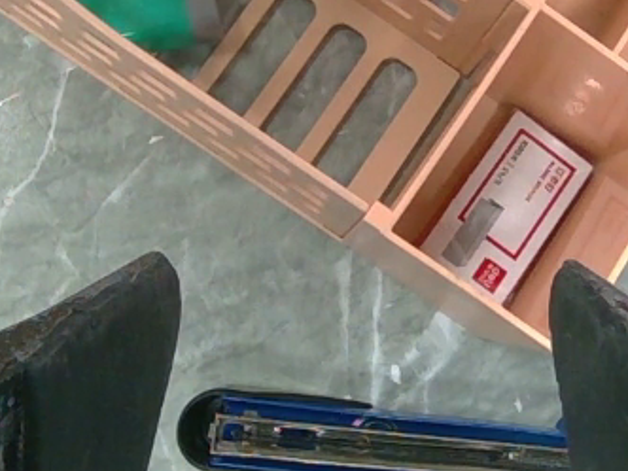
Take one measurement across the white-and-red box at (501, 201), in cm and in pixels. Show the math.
Actual span ≈ 3.8 cm
Edges: (467, 178), (549, 235)
Apparent span = √((549 - 467)² + (235 - 178)²) = 100 px
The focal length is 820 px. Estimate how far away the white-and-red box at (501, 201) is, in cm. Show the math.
Distance = focal length · actual span / apparent span = 820 · 3.8 / 100 = 31.2 cm
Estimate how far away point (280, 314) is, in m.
0.304
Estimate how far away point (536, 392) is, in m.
0.314
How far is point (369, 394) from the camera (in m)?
0.305
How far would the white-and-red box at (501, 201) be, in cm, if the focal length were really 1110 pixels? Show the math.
Distance = focal length · actual span / apparent span = 1110 · 3.8 / 100 = 42.2 cm
